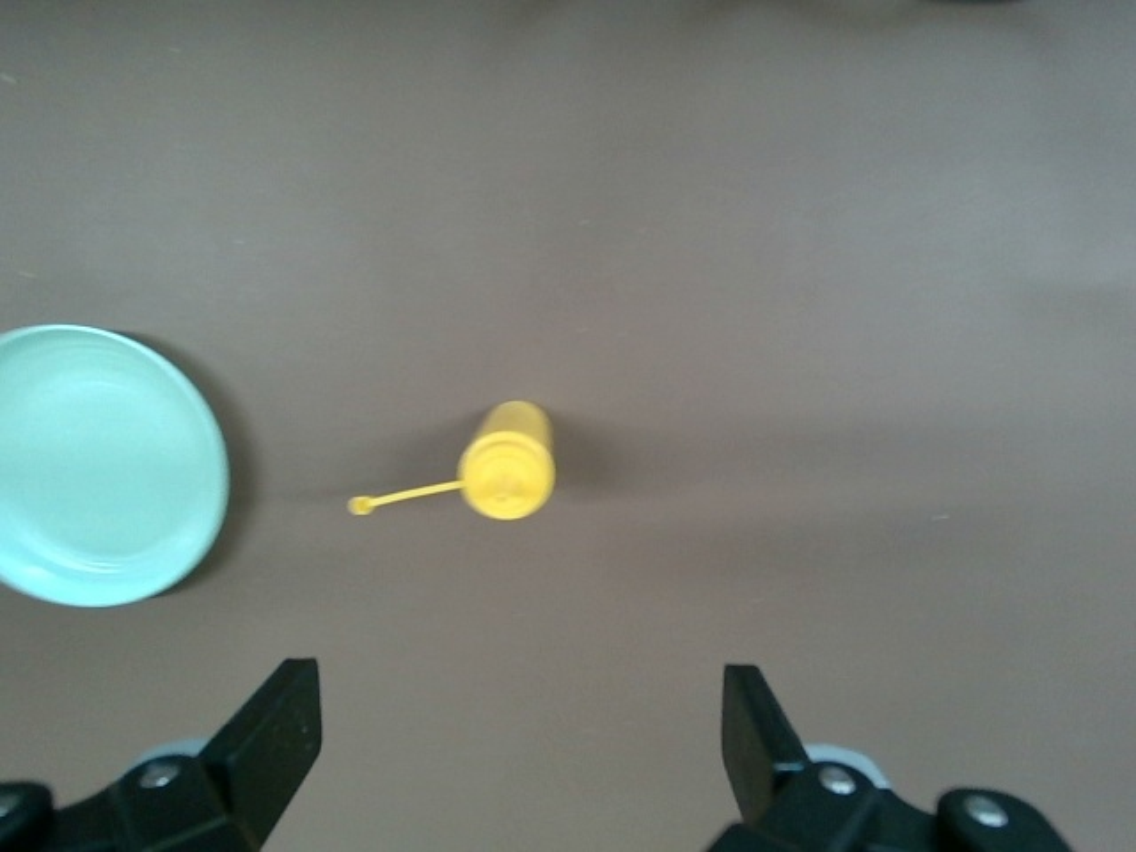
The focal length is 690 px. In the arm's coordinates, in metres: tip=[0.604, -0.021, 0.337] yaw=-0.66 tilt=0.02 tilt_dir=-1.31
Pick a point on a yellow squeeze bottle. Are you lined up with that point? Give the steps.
Yellow squeeze bottle: pixel (506, 465)
Going straight down, the gripper lands at: (541, 495)
Gap right in the picture ≈ -0.017 m
Gap up in the picture ≈ 0.017 m
Picture right, in the arm's axes = (cos(yaw), sin(yaw)) = (cos(-0.66), sin(-0.66)) = (0.790, -0.613)
Picture up, in the arm's axes = (-sin(yaw), cos(yaw)) = (0.613, 0.790)
Move = gap right · picture right + gap up · picture up = -0.017 · (0.790, -0.613) + 0.017 · (0.613, 0.790) = (-0.003, 0.024) m
Goal = tip + move = (0.604, -0.021) + (-0.003, 0.024) = (0.601, 0.003) m
Length of the move = √((-0.003)² + 0.024²) = 0.024 m
Lined up (within 0.02 m)? 0.024 ≥ 0.02, so no
